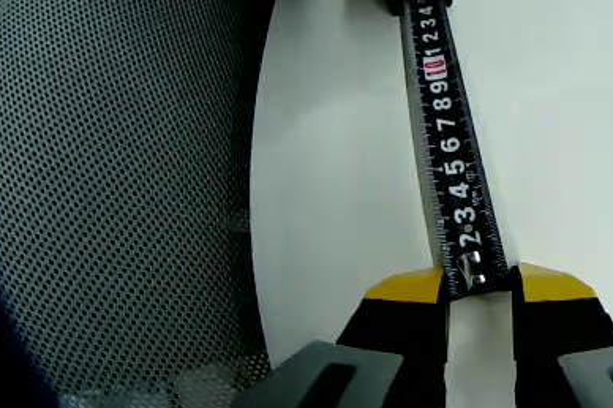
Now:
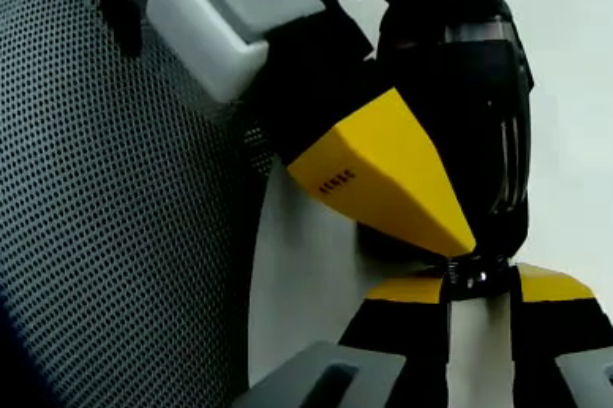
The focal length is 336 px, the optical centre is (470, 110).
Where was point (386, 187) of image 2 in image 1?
out of view
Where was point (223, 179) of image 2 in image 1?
[245, 9]
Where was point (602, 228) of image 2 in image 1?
out of view
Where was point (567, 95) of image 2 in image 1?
out of view
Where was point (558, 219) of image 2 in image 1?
out of view
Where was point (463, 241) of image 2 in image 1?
out of view
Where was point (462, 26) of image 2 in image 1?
out of view
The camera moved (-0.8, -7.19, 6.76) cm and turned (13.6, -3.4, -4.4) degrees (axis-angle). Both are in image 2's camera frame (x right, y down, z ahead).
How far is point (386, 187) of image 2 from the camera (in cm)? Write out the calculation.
Match in image 1: out of view, so can't triangulate
Depth by eye ≈ 6.7 cm
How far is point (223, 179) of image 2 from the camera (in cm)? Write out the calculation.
Match in image 1: (245, 9)
Lens distortion: too large to triangulate
Depth by eye ≈ 14.4 cm
